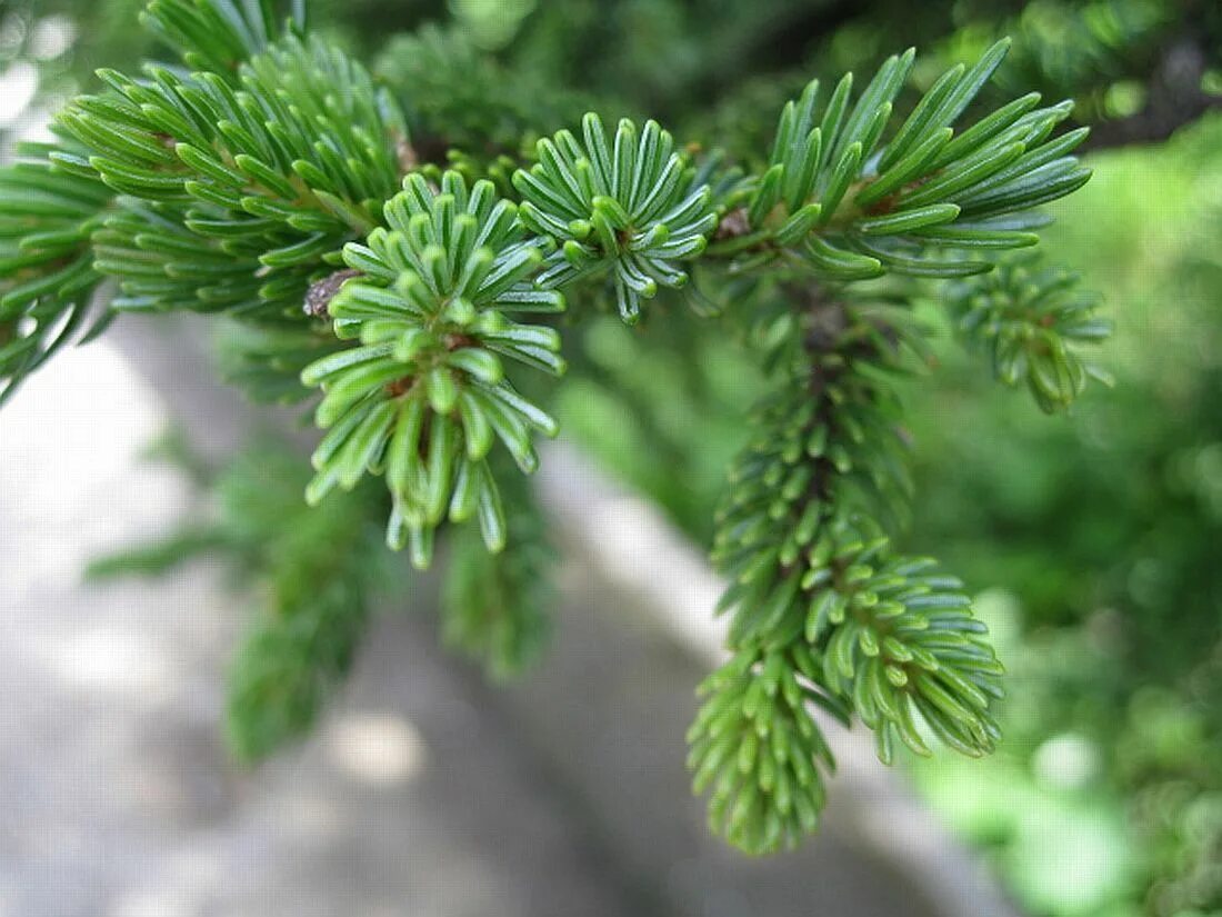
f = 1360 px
Query: How wide should I open the fingers to get around the evergreen tree sprig at (831, 594) in centimetres?
Result: Around 3.7 centimeters across.
Query: How far is the evergreen tree sprig at (831, 594) from me, looking through this camera in centimetres?
Result: Roughly 20.1 centimeters.
